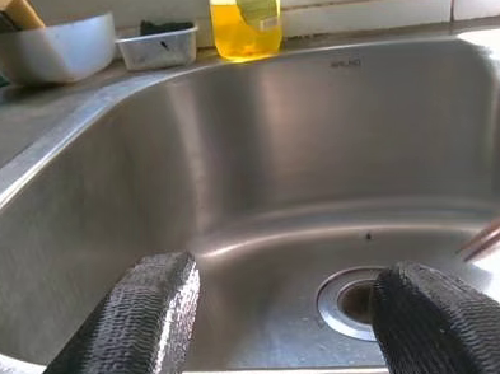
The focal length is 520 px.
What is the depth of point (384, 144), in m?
0.540
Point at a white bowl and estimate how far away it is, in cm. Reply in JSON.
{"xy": [61, 54], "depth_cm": 48.3}
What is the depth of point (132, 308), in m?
0.073
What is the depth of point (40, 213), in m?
0.288
